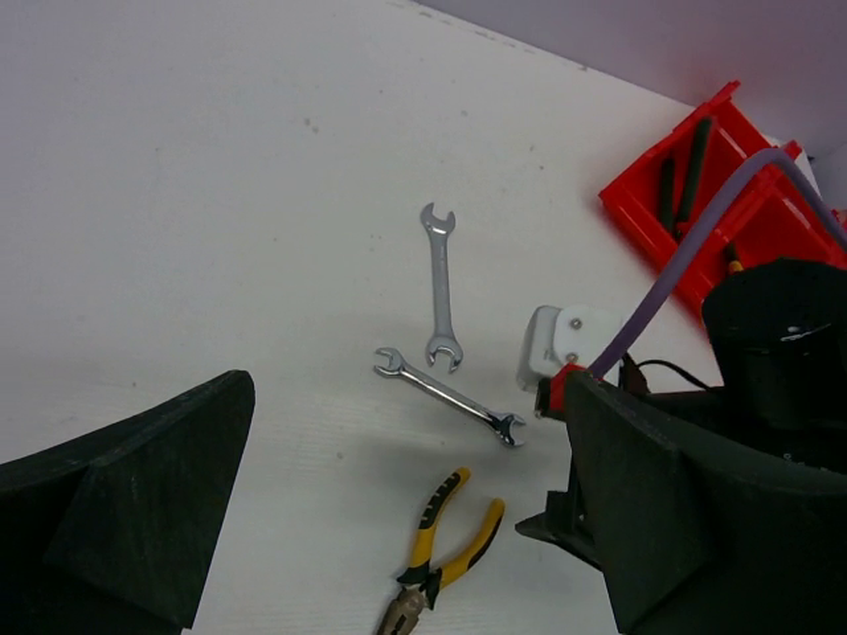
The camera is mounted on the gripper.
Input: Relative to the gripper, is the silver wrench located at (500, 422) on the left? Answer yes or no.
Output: no
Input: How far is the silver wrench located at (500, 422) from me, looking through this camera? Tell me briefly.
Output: The silver wrench located at (500, 422) sits about 0.439 meters away.
